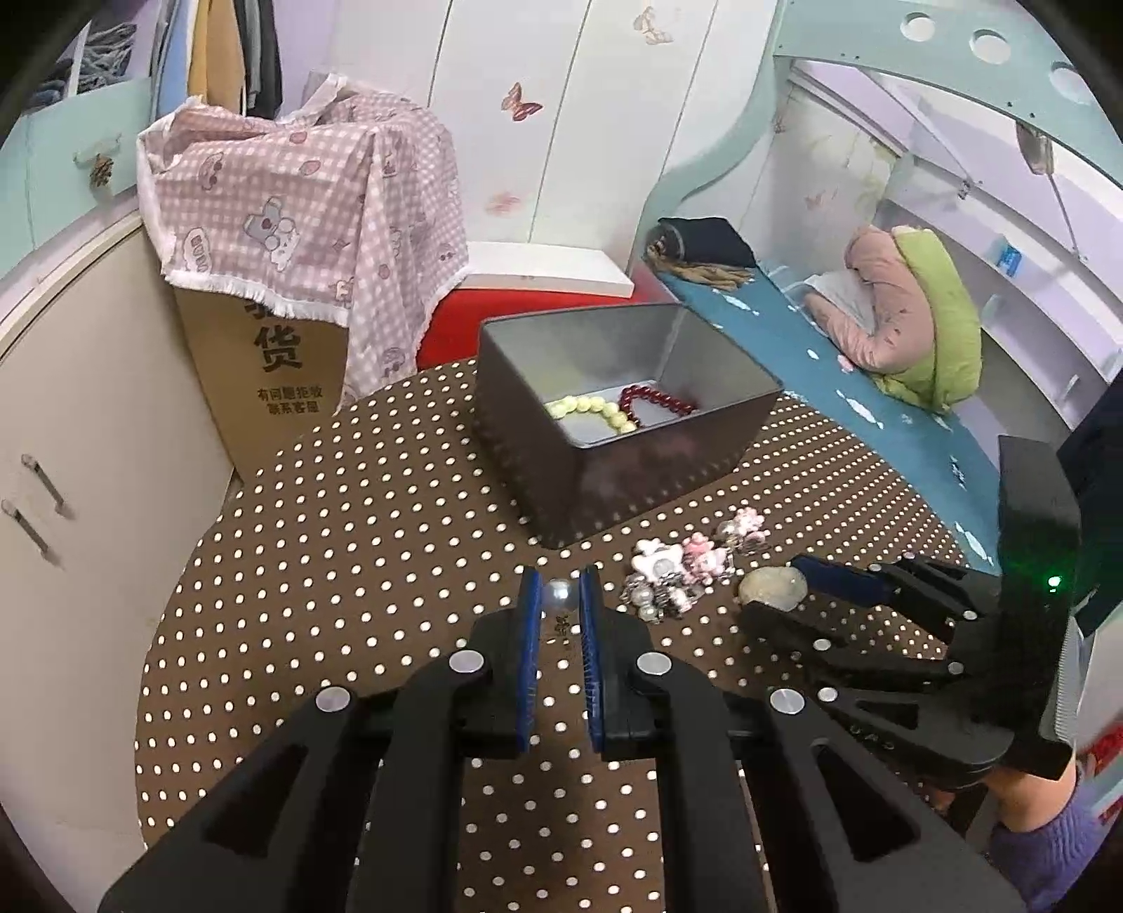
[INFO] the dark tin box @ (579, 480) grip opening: 11 cm.
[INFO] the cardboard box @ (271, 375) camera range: 72 cm.
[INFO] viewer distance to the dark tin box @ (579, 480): 17 cm.
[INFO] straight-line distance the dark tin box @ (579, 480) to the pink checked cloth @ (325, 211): 61 cm.
